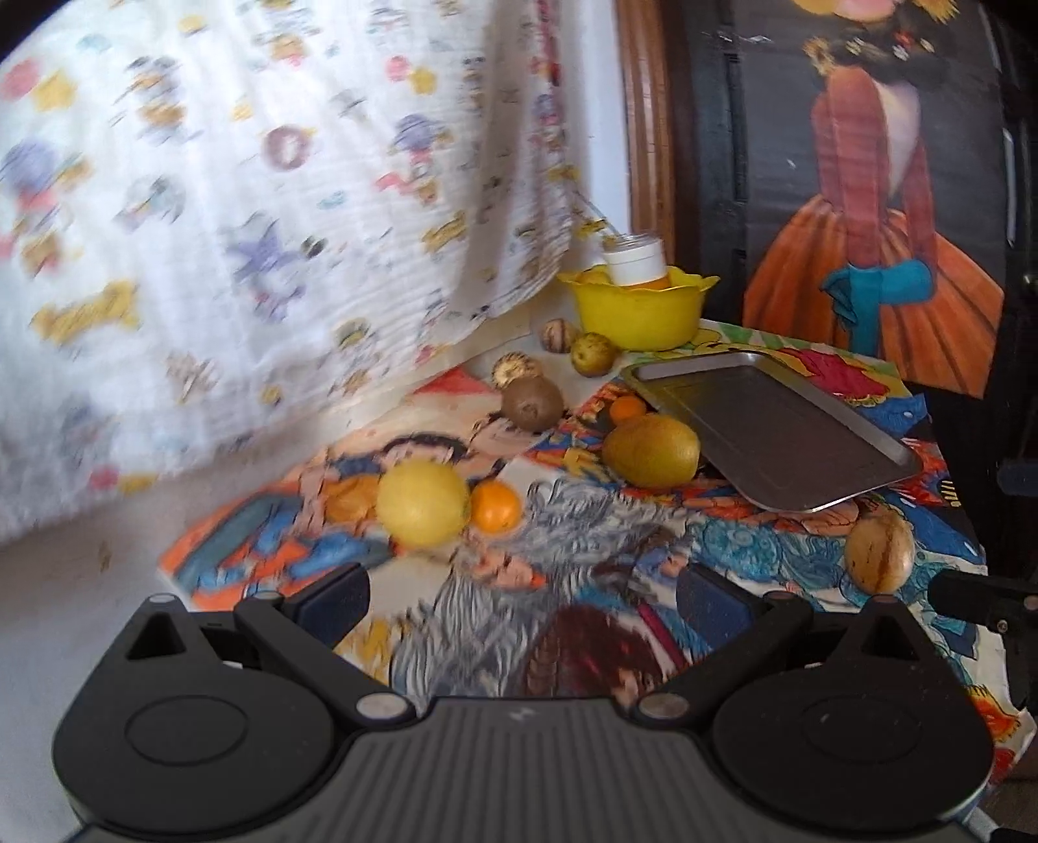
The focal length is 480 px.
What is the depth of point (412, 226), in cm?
36.0
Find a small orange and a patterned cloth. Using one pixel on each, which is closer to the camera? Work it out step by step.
Small orange: pixel (495, 504), depth: about 29.7 cm
Patterned cloth: pixel (257, 209), depth: about 24.9 cm
Comparison: 24.9 < 29.7
Answer: patterned cloth
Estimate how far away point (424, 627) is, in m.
0.23
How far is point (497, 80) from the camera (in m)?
0.45
